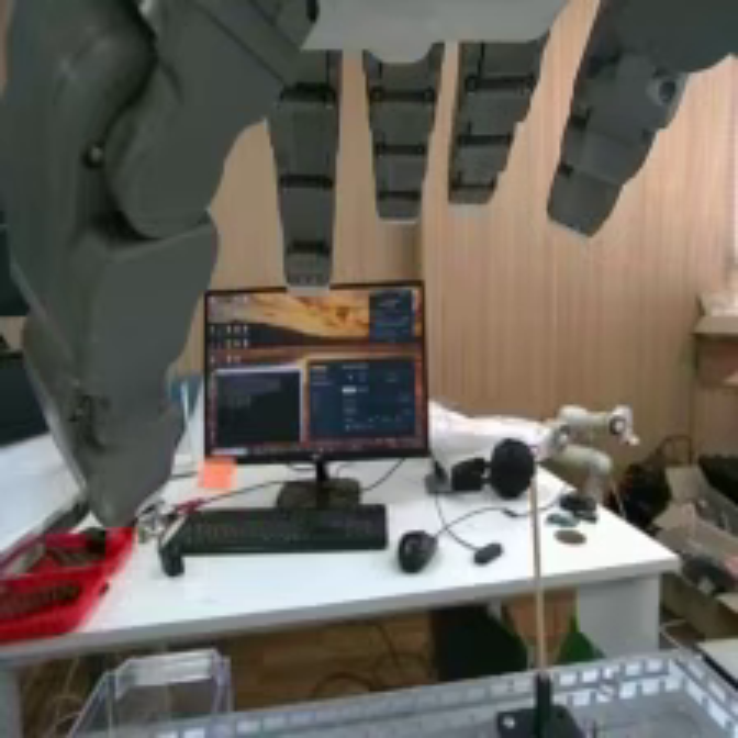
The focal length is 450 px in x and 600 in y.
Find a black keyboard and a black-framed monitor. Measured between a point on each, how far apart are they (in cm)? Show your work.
Black keyboard: at (265, 528), depth ≈ 91.6 cm
Black-framed monitor: at (340, 373), depth ≈ 106.1 cm
Gap in the image plane ≈ 27.6 cm
Depth gap = 106.1 - 91.6 = 14.5 cm
Straight-line distance = √(gap in the image plane² + depth gap²) = √(27.6² + 14.5²) = 31.2 cm
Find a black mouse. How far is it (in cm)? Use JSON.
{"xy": [416, 548], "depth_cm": 79.2}
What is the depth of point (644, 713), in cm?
40.9
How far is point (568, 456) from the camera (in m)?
2.461
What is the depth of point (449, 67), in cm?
249.5
